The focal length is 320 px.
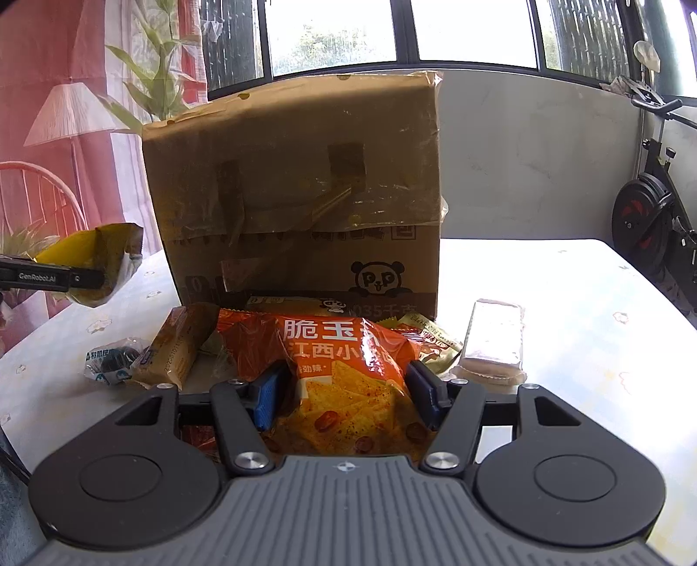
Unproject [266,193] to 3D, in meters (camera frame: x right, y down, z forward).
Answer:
(-0.069, -0.082, 0.267)

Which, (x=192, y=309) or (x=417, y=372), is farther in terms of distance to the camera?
(x=192, y=309)

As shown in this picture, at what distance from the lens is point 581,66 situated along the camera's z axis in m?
1.147

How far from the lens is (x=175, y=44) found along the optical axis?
2.007 feet

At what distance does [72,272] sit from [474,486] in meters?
0.290

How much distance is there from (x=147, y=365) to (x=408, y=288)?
23.9 cm

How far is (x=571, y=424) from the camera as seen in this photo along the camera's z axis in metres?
0.063

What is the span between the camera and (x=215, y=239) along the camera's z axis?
30.2 cm

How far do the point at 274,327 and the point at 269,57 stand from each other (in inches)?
70.43

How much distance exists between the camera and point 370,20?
1242mm

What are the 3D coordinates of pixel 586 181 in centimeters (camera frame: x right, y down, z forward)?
(128.0, -56.9, 132.3)

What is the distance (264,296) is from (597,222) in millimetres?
1888

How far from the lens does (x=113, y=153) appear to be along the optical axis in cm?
52.8

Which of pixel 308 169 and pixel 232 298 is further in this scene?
pixel 232 298

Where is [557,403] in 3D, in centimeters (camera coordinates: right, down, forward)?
(5.9, 3.2, 7.2)

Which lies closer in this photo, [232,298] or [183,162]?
[183,162]

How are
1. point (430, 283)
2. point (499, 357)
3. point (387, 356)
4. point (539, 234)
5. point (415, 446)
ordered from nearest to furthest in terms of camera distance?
1. point (415, 446)
2. point (387, 356)
3. point (499, 357)
4. point (430, 283)
5. point (539, 234)

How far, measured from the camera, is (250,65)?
1.441m

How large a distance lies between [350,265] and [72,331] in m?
0.415

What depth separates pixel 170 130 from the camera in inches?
9.99

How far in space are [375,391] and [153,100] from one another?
863 mm

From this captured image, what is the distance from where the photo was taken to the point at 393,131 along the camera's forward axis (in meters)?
0.222

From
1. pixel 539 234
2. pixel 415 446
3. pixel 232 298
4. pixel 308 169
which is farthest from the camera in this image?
pixel 539 234
